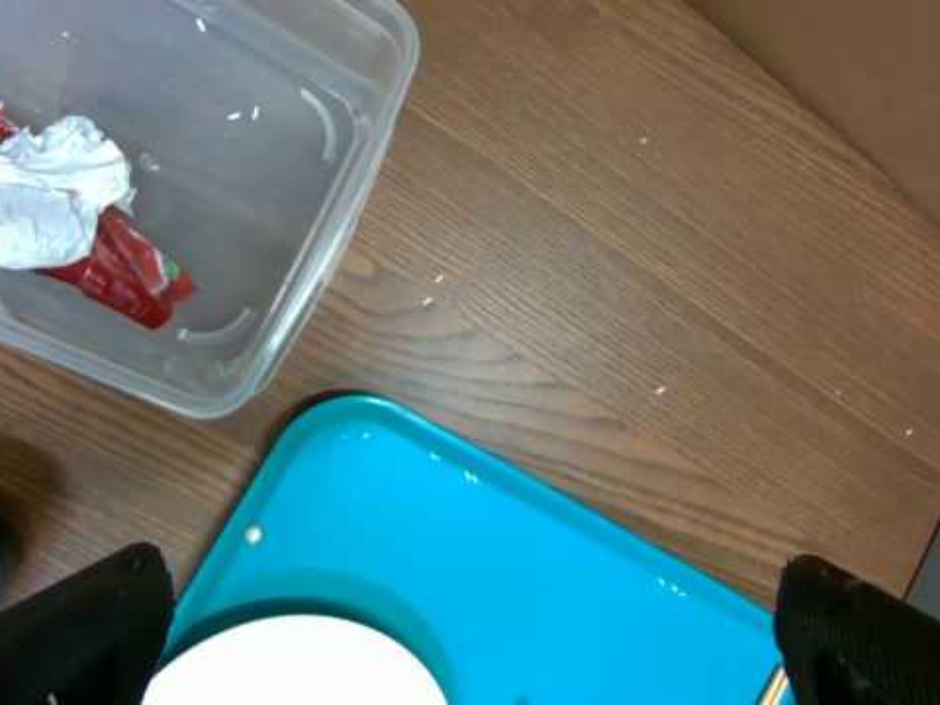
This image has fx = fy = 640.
Query: How far are the pincers' tips from the red wrapper at (124, 275), in inches? Answer in a sentence.
Result: The fingertips are 10.6 inches from the red wrapper at (124, 275).
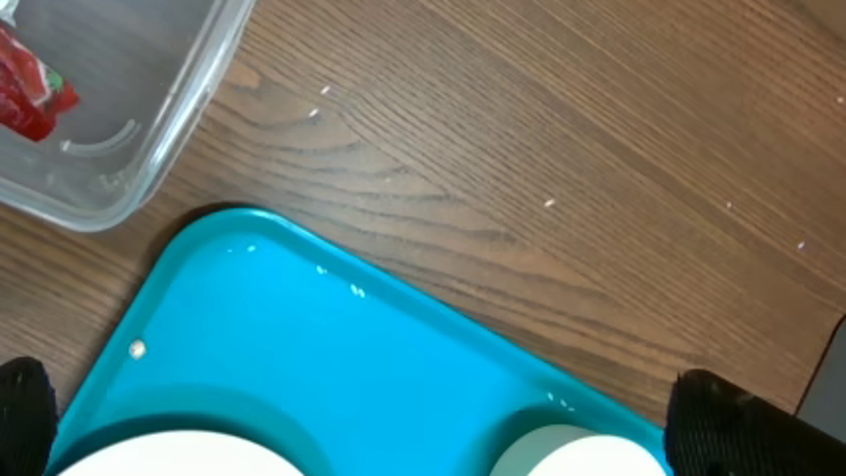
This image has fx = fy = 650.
Query: How far are the pincers' tips from the teal tray at (310, 359), in inches? Answer in a sentence.
Result: The fingertips are 11.4 inches from the teal tray at (310, 359).
